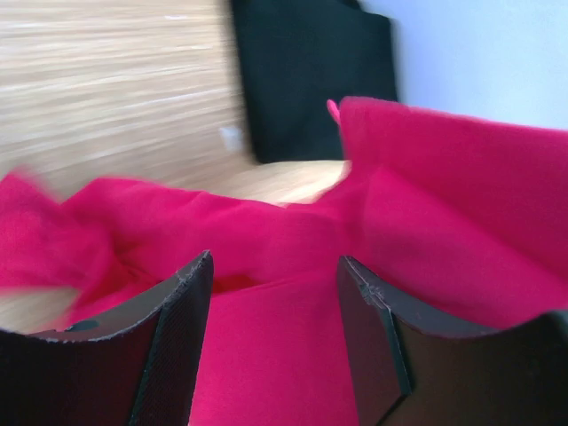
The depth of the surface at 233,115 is 0.393 metres.
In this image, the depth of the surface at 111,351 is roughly 0.057 metres.
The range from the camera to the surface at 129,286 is 0.293 metres.
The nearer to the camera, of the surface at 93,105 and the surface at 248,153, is the surface at 93,105.
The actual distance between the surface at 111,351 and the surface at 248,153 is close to 0.357 metres.
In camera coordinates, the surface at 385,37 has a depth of 0.538 metres.
